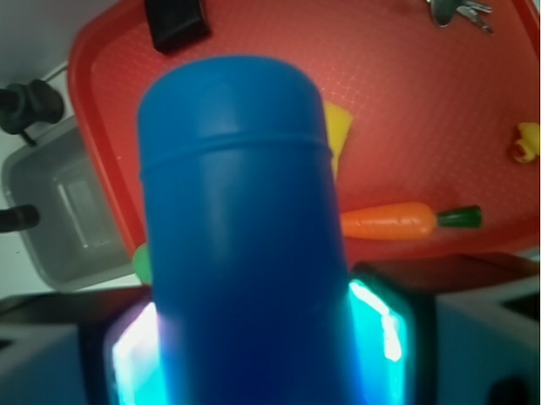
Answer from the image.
What's the distance from my viewpoint to the surface at <105, 45> in cm?
Answer:
24.9 centimetres.
Give me the range from the camera to the surface at <517, 230>. Give it in cm.
Answer:
20.4 centimetres.
Let me know the depth of the red tray near <405, 110>. Give it in cm.
Answer:
21.0 centimetres.
what is distance of the surface at <329, 89> to the camera
Give it in cm.
Answer:
21.9 centimetres.
